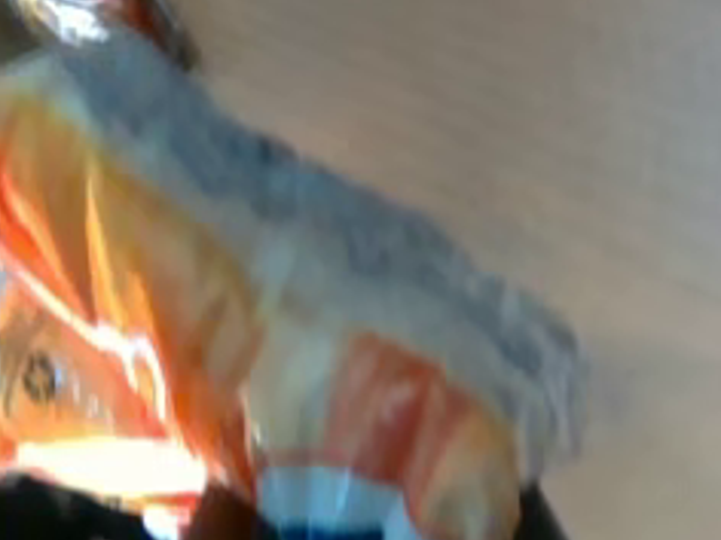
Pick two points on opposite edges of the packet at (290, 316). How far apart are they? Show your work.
Real span ≈ 2.7 cm
Edge pixels: (164, 421), (413, 215)
Span in the image = √((413 − 164)² + (421 − 215)²) = 323 px
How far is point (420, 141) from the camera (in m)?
0.199
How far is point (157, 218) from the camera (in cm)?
8.2
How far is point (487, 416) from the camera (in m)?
0.070
